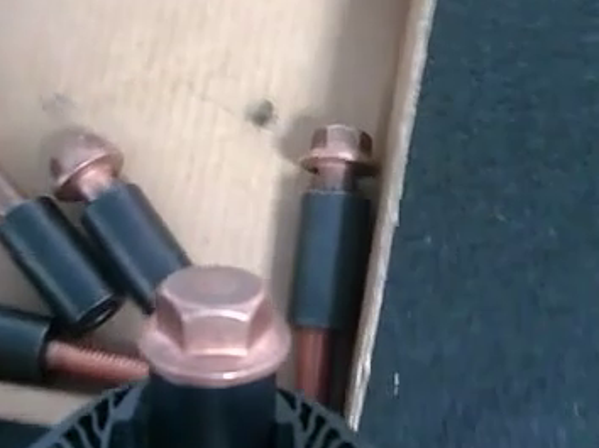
is the cardboard box at [400, 146] closer than 40 centimetres to the camera
Return a boolean.
Answer: True
how far away is the surface at [478, 100] from the cardboard box at [400, 146]
Answer: About 4 centimetres
Tell me the distance between the camera and the surface at [494, 112].
Answer: About 22 centimetres
